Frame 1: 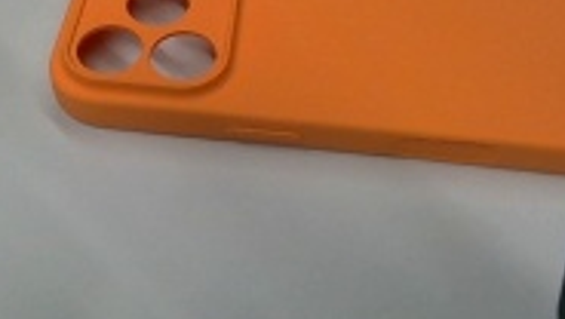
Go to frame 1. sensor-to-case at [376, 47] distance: 178 mm
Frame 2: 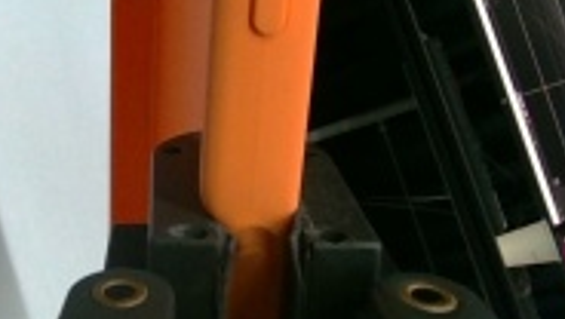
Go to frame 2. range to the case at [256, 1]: 69 mm
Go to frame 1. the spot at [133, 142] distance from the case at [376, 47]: 67 mm
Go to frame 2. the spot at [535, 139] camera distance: 1399 mm
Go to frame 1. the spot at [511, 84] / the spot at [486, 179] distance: 25 mm
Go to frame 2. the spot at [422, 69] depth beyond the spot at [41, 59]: 820 mm
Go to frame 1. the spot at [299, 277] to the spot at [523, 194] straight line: 58 mm
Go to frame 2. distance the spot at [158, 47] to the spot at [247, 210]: 52 mm
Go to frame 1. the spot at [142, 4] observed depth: 182 mm
